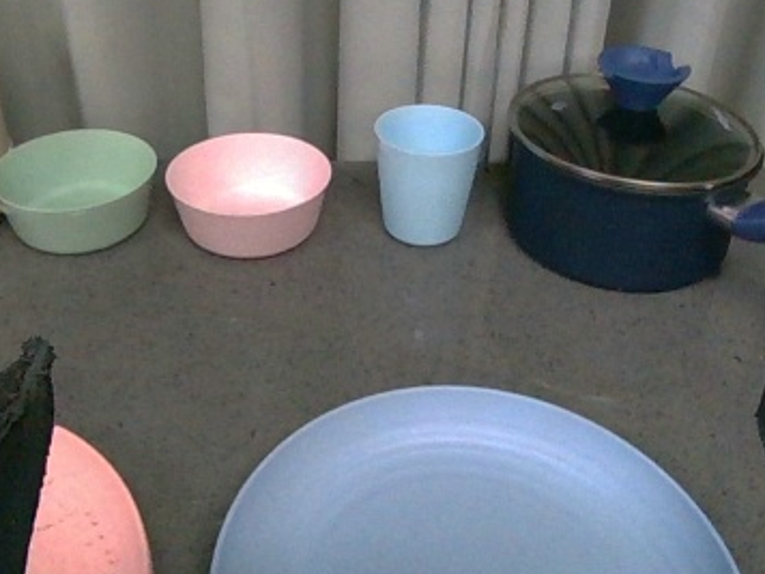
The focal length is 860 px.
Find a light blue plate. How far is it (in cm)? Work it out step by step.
Pixel: (441, 538)
Endpoints: (220, 540), (720, 540)
Size in pixels = 720 - 220 = 500 px
True size: about 22.1 cm
Depth = focal length * true size / size in pixels = 860 * 22.1 / 500 = 38.0 cm
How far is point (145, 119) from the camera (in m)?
0.706
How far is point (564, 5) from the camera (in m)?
0.639
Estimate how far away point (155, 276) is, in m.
0.577
